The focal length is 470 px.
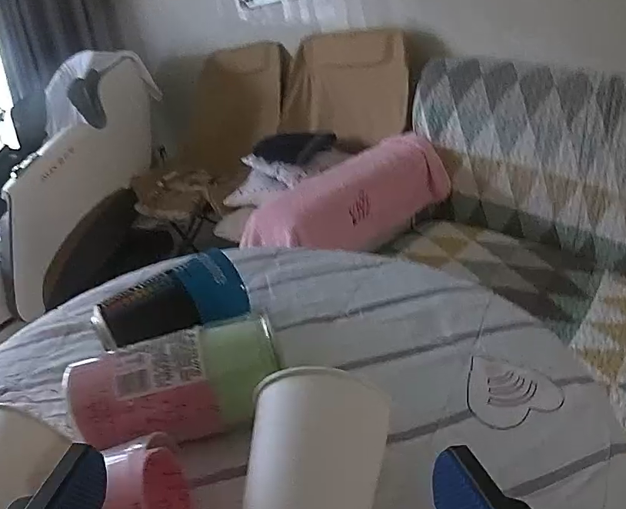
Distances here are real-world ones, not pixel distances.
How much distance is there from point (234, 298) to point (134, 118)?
1.814 meters

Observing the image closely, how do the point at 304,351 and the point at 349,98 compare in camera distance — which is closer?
the point at 304,351

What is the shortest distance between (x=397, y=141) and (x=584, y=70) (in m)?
0.557

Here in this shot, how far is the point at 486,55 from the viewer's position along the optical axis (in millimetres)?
1233

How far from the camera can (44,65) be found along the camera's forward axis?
209.8 centimetres

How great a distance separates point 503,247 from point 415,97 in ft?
1.795

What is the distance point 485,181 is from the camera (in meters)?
1.156

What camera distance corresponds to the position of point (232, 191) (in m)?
1.530

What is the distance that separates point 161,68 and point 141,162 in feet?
2.201

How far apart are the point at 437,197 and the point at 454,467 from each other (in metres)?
1.185

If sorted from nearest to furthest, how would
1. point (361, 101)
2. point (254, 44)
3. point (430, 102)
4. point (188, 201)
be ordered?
point (430, 102) < point (361, 101) < point (188, 201) < point (254, 44)

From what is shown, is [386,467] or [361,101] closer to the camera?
[386,467]

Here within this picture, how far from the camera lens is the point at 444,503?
9.9cm

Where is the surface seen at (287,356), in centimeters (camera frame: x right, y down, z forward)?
(-1.8, 7.0, 32.2)

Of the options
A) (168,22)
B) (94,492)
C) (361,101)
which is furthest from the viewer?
(168,22)

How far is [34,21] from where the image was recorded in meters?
1.979

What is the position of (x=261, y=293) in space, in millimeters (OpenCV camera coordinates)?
(-43, 33, 401)

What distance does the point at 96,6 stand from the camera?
2.236 m

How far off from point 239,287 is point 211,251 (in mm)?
37

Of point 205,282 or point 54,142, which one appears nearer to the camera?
point 205,282

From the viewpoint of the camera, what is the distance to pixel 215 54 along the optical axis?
1940 millimetres

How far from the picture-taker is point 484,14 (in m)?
1.171

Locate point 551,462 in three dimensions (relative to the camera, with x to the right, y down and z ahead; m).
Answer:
(0.129, 0.104, 0.211)
